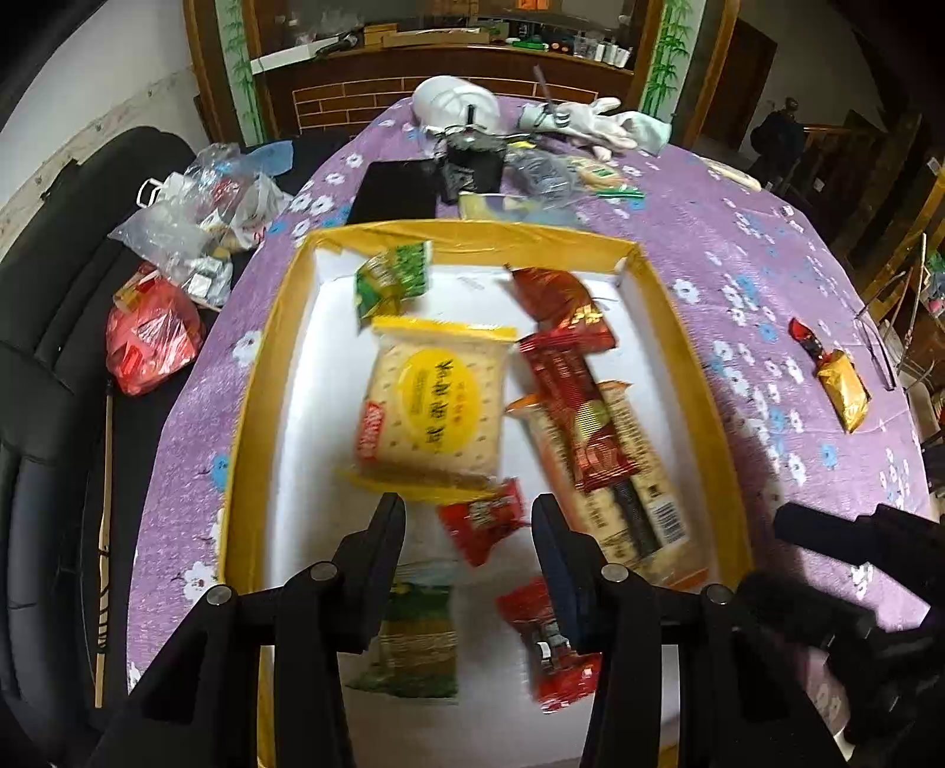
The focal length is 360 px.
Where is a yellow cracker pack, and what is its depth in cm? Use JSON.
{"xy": [434, 402], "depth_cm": 17.4}
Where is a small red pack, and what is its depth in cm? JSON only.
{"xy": [485, 522], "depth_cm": 15.6}
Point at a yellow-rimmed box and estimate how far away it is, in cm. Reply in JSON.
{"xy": [472, 236], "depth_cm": 21.9}
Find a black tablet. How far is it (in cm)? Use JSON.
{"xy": [396, 189], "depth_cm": 28.9}
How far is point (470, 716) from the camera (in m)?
0.122
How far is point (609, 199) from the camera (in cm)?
32.0
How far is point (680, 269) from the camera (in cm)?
27.1
